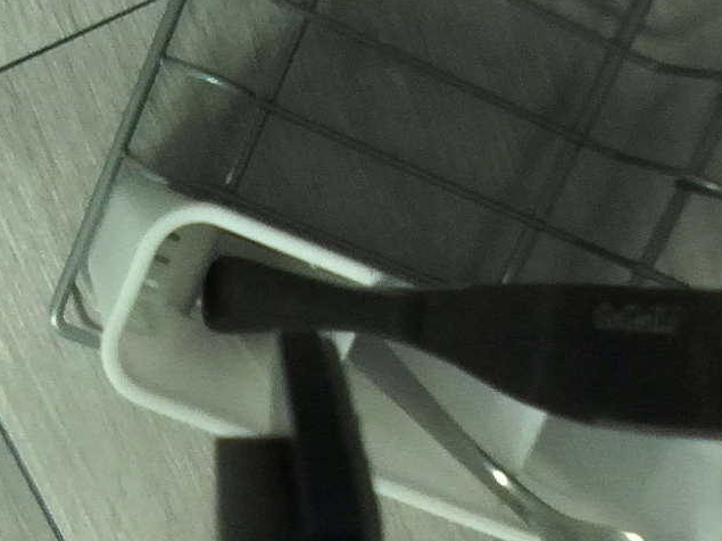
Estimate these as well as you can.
depth from camera for the spot at 164,430
[cm] Answer: 36.0
What depth would a depth sensor at the camera report for the spot at 100,309? [cm] Answer: 34.5
Camera distance of the spot at 63,289? [cm] Answer: 34.1
